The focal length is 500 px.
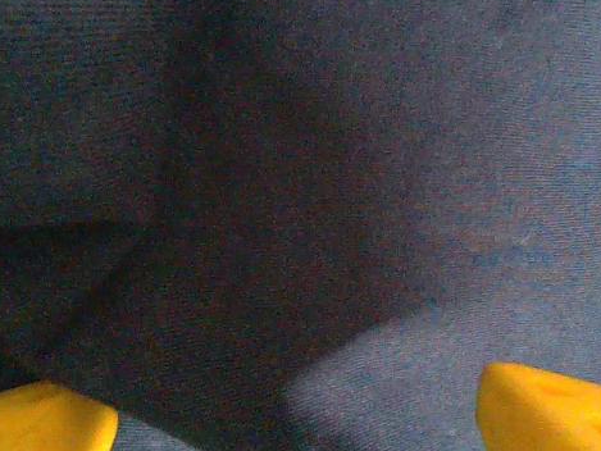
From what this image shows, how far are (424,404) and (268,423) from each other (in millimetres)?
38

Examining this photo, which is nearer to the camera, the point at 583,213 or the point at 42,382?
the point at 42,382

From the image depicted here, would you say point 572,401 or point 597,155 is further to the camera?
point 597,155

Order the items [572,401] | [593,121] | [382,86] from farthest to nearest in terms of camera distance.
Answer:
[593,121]
[382,86]
[572,401]

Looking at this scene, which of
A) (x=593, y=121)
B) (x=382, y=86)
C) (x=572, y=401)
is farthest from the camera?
(x=593, y=121)

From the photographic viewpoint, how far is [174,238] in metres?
0.089

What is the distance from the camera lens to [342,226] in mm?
99

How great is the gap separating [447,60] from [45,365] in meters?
0.094

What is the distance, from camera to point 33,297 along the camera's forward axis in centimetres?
8.0

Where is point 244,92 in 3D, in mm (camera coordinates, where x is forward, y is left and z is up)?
(89, 10, 24)

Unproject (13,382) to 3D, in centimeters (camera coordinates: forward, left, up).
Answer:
(8.5, 5.0, -2.7)

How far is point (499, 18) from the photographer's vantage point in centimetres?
10.3

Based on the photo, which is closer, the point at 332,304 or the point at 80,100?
the point at 80,100

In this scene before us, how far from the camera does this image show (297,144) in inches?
3.68

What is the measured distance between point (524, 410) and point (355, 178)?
0.159ft

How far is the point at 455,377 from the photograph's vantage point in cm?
11.5

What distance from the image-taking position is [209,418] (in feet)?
0.295

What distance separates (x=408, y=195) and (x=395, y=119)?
0.051 feet

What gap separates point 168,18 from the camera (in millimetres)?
82

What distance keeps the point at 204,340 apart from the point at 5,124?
0.156 ft

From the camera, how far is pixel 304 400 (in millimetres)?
98

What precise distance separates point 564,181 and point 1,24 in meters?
0.117

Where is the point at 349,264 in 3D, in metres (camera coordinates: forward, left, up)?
(0.101, -0.010, -0.008)
